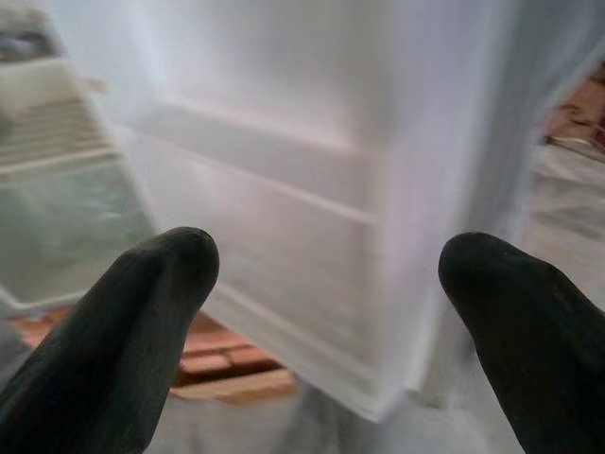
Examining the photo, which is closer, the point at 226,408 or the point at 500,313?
the point at 500,313

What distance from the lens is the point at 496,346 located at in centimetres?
8.0

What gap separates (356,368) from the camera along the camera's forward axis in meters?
0.481

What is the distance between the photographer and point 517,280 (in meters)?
0.075

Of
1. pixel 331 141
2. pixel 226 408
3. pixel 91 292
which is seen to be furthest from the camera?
pixel 226 408

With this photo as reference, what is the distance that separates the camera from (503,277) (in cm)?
7.9

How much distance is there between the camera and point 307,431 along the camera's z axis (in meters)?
0.782

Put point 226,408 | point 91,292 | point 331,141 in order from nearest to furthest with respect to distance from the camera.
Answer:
1. point 91,292
2. point 331,141
3. point 226,408

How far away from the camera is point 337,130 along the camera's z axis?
0.335 metres

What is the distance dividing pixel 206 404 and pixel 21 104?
759 mm

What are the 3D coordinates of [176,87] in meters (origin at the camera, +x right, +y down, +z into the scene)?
(-0.144, -0.154, 0.427)

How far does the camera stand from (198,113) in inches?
16.98

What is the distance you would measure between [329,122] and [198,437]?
2.383 ft

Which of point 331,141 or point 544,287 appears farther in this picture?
point 331,141

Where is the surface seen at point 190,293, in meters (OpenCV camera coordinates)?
(-0.027, 0.016, 0.089)

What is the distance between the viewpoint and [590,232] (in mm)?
1058

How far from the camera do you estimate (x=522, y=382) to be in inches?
2.80

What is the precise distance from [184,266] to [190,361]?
778mm

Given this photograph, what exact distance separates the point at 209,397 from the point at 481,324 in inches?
33.73

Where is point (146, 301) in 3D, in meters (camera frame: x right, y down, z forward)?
(-0.028, 0.013, 0.067)

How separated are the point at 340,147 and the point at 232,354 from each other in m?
0.584
